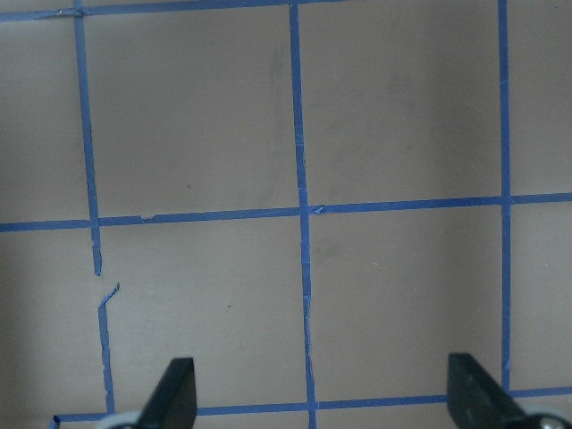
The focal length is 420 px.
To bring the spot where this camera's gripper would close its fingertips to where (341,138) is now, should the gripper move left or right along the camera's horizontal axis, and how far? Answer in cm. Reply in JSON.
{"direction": "right", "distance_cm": 5.0}

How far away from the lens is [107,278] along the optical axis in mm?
490

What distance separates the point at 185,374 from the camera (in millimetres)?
133

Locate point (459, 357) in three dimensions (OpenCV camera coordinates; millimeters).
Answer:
(58, 48, 140)

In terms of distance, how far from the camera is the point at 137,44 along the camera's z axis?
466mm

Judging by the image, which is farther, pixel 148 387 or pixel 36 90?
pixel 148 387

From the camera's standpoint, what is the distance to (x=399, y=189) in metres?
0.48

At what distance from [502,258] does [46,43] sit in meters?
0.58

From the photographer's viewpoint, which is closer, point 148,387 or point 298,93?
point 298,93

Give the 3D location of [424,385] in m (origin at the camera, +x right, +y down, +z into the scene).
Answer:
(0.166, 0.206, 0.503)

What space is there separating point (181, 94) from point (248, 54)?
0.09 metres

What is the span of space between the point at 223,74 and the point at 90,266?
27.2 cm

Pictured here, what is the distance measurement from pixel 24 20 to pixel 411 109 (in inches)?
17.64

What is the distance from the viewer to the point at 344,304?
494mm

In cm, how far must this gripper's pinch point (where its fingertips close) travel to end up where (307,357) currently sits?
35.8

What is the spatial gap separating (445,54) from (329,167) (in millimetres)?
182

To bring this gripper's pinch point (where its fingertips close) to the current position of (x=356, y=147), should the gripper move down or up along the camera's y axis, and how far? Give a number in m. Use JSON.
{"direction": "up", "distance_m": 0.136}

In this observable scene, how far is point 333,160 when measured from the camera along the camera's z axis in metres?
0.48

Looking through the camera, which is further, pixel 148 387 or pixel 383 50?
pixel 148 387

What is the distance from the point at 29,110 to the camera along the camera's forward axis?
0.47m

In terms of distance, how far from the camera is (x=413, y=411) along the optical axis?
0.51 meters

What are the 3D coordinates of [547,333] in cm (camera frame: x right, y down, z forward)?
(31.3, 14.2, 49.8)

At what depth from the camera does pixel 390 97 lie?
47.2 centimetres

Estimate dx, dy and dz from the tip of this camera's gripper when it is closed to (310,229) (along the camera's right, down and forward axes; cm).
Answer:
(1.5, -4.2, 32.5)

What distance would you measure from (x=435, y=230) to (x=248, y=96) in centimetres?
26.6
